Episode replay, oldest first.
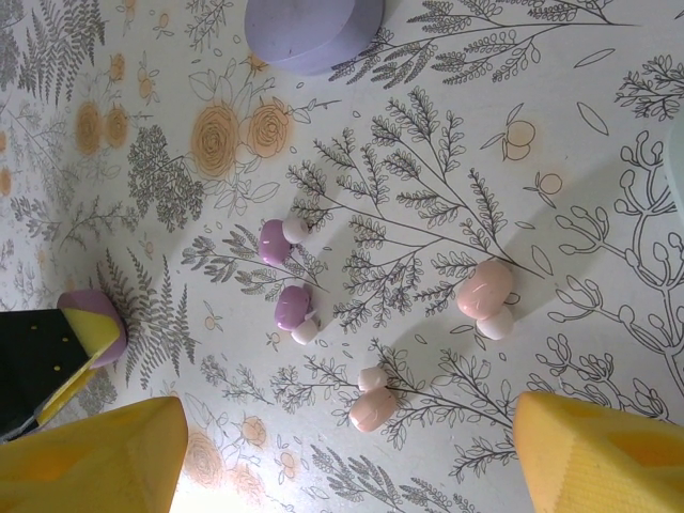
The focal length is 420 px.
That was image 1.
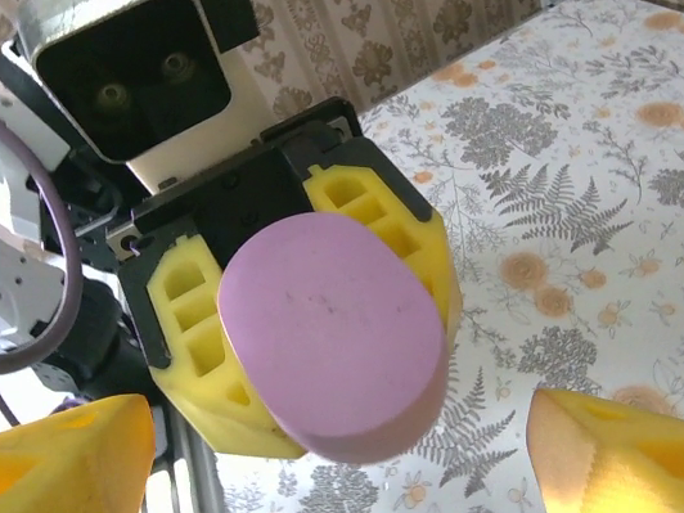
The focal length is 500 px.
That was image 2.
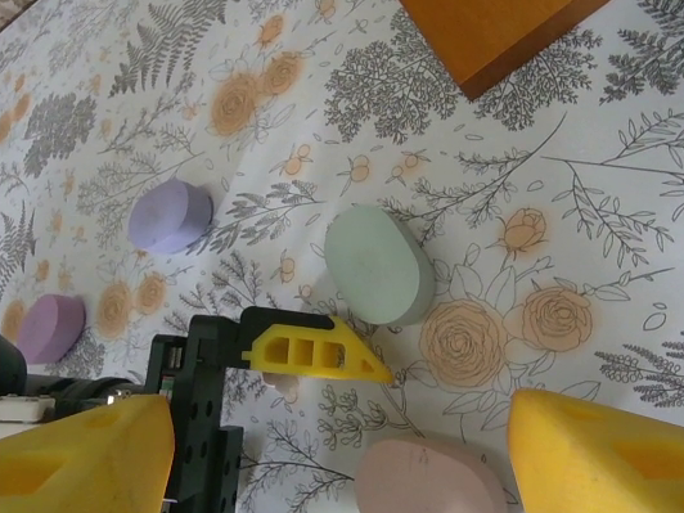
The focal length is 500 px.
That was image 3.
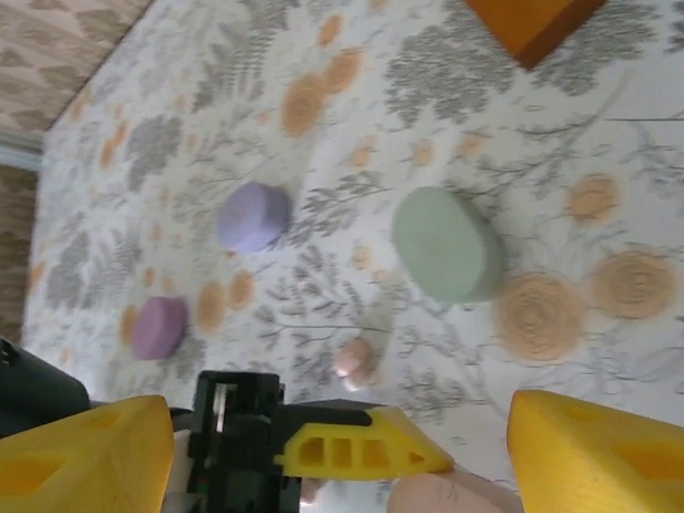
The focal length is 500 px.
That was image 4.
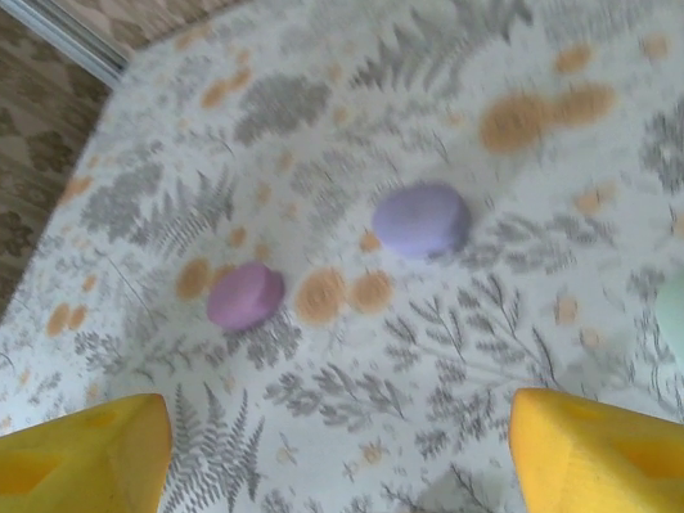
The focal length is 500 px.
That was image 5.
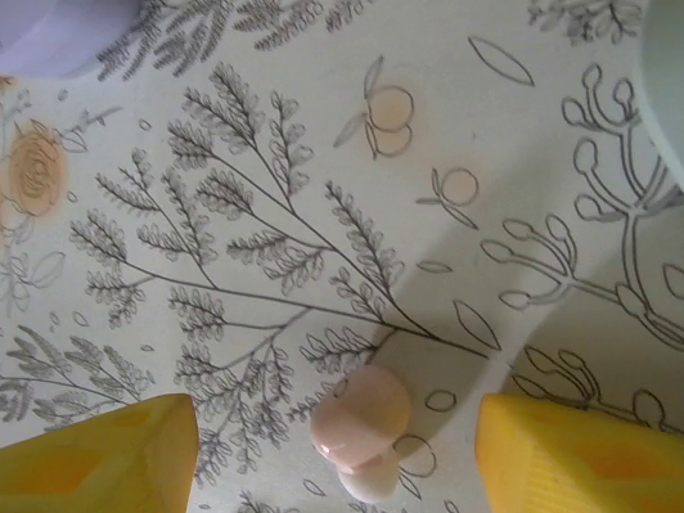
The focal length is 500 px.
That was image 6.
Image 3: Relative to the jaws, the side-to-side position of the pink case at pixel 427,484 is 1.4 inches right.
